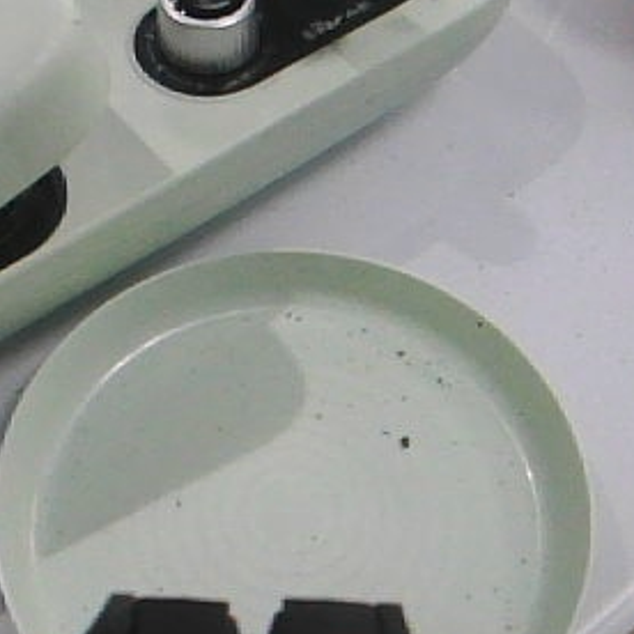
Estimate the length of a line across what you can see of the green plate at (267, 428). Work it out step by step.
Real size ≈ 18.4 cm
Edge pixels: (7, 431), (588, 527)
Size in pixels = √((588 - 7)² + (527 - 431)²) = 589 px
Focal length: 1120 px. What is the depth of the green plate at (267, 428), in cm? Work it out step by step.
Distance = focal length · real size / size in pixels = 1120 · 18.4 / 589 = 35.0 cm
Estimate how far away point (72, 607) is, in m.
0.34
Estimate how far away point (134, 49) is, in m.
0.39
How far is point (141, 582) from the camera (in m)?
0.35
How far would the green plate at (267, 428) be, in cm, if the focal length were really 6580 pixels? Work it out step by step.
Distance = focal length · real size / size in pixels = 6580 · 18.4 / 589 = 205.6 cm
